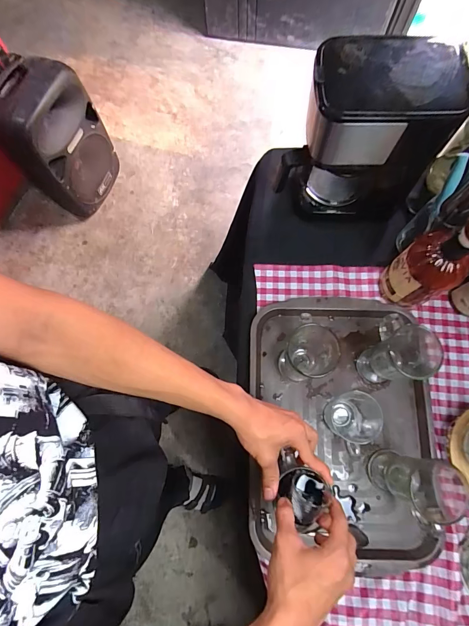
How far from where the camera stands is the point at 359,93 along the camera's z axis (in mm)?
444

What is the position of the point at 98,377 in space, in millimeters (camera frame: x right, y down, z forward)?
(-126, 61, 312)

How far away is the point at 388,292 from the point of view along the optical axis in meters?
0.60

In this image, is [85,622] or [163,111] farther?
[163,111]

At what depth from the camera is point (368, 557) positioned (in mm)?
497

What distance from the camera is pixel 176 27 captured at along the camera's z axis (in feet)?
5.11

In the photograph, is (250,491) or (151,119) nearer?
(250,491)

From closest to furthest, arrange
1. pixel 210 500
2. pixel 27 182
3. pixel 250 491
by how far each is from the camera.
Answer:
pixel 250 491
pixel 210 500
pixel 27 182

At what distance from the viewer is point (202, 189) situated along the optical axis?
4.790 ft

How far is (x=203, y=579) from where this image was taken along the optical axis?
1072 millimetres

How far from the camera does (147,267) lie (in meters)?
1.36

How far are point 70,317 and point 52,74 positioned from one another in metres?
1.05

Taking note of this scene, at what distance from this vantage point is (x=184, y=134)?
4.839 feet

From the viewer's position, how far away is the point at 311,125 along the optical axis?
499mm

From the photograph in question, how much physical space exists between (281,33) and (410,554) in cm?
198.2

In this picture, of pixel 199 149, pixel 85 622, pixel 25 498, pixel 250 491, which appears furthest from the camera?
pixel 199 149

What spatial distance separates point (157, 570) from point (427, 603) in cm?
92.9

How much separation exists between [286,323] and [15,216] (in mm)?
1268

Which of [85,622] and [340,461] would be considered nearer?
[85,622]

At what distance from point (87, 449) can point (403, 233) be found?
0.63 meters

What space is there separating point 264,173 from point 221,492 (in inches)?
39.63

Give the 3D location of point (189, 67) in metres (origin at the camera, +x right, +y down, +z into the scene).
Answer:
(-0.200, -1.085, 1.545)

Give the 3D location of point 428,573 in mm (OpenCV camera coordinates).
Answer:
(289, 388, 484)
